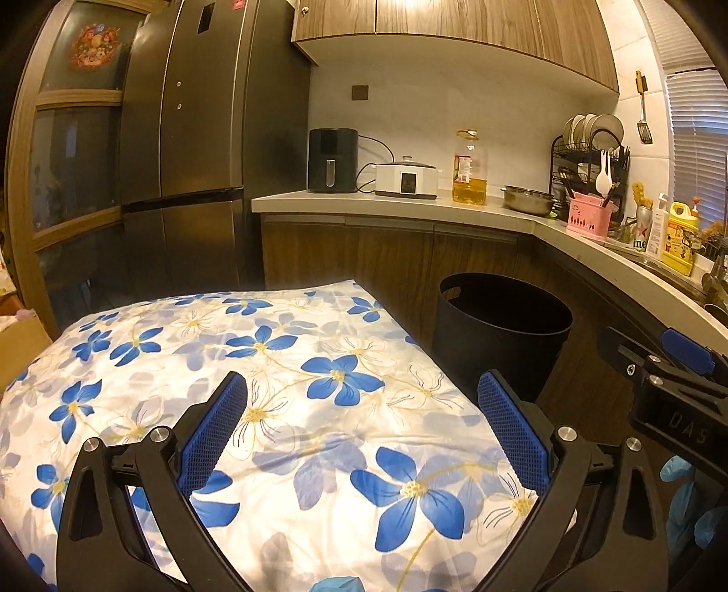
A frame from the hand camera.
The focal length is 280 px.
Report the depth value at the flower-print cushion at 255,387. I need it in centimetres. 29.7
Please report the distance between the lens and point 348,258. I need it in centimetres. 97.0
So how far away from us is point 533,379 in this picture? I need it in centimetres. 32.4
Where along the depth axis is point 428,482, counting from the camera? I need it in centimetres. 20.2
